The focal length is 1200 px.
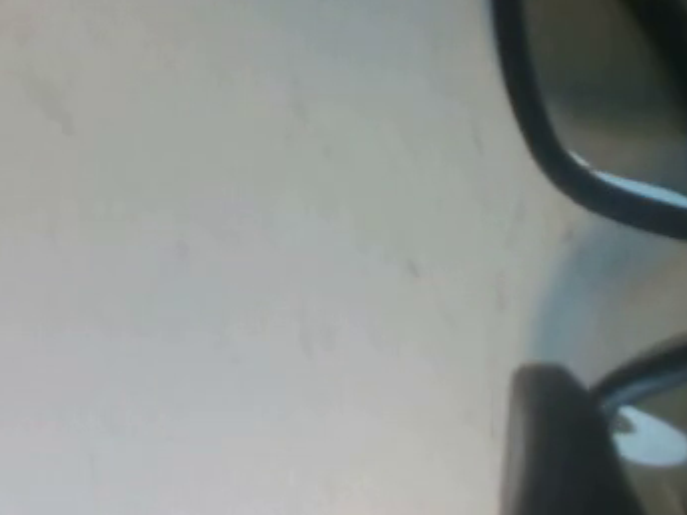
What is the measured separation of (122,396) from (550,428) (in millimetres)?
95

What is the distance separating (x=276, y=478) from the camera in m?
0.189

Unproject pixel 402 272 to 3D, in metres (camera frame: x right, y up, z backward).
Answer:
(0.009, -0.002, -0.185)

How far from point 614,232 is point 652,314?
0.014 meters

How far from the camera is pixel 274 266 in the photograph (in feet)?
0.595

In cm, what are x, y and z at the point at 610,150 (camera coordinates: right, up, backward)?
(3.9, 1.6, -18.0)

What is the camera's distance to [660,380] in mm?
185

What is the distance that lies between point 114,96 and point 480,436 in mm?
78

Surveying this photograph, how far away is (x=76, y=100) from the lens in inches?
6.74

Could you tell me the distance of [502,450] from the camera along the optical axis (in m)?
0.194

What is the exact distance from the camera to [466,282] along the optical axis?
0.186 metres

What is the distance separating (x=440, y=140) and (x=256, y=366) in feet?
0.146

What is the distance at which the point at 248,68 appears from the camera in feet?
0.566

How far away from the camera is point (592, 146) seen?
17.9 cm

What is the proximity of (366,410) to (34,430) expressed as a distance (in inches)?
2.00

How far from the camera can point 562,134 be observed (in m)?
0.178

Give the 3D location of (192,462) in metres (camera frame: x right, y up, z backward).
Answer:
(-0.023, -0.032, -0.186)

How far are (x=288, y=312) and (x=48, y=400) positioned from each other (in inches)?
1.51
